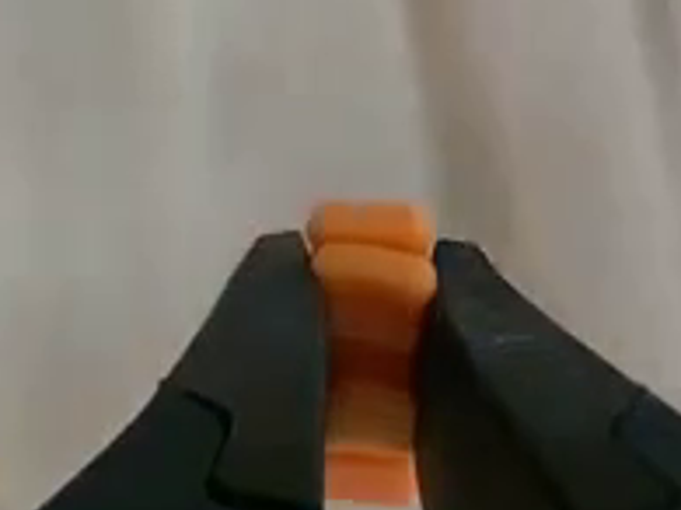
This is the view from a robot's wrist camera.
Between the spot at column 536, row 396 and the spot at column 343, row 218, which is nearer the lens? Answer in a sentence.
=> Between the spot at column 343, row 218 and the spot at column 536, row 396, the one closer to the camera is the spot at column 536, row 396.
Between the spot at column 570, row 392 and the spot at column 445, row 92, which is nearer the lens? Answer in a sentence.
=> Between the spot at column 445, row 92 and the spot at column 570, row 392, the one closer to the camera is the spot at column 570, row 392.
Between the spot at column 274, row 326 and the spot at column 581, row 78, which is nearer the lens? Answer in a sentence.
=> Between the spot at column 581, row 78 and the spot at column 274, row 326, the one closer to the camera is the spot at column 274, row 326.
If I drew a straight line from the spot at column 518, row 204 to the spot at column 445, row 92, how long would it be? Answer in a sentence.
=> From the spot at column 518, row 204 to the spot at column 445, row 92 it is 0.024m.
